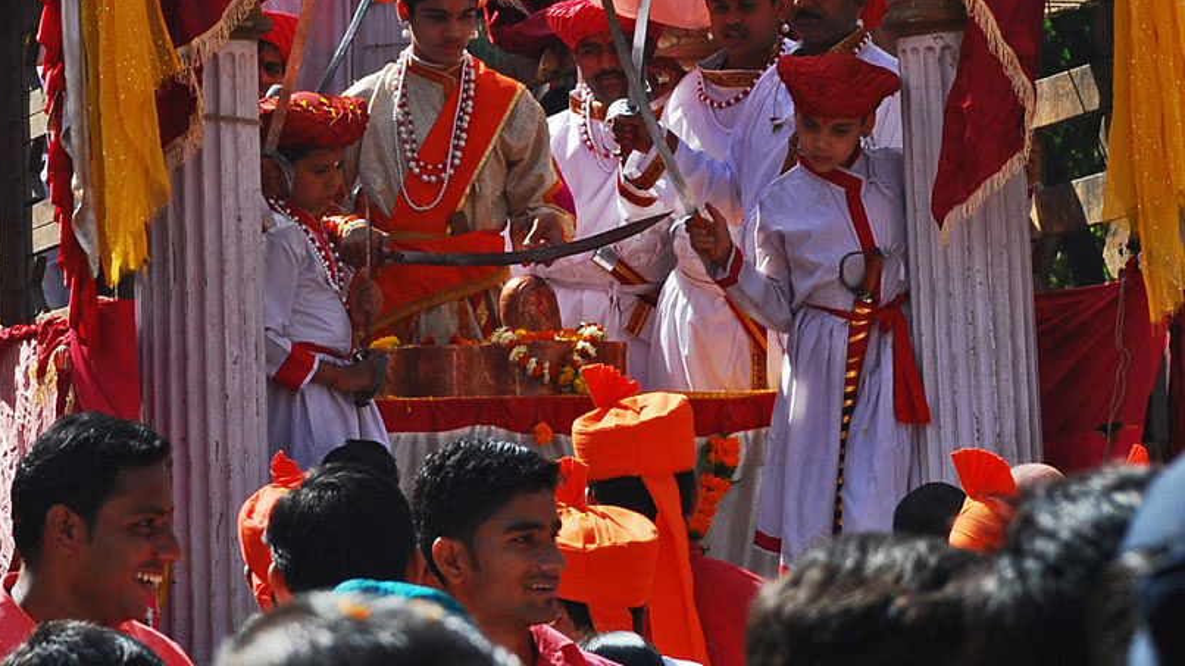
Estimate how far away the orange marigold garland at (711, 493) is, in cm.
1702.9
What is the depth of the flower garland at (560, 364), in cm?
1701.4
